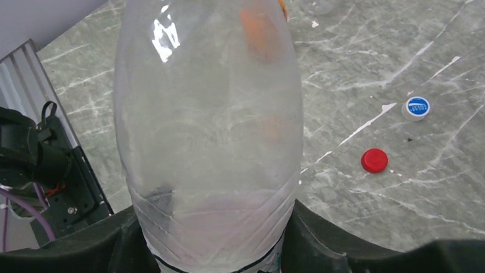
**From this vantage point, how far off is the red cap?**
37.6 centimetres.

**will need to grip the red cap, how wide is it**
3.3 centimetres.

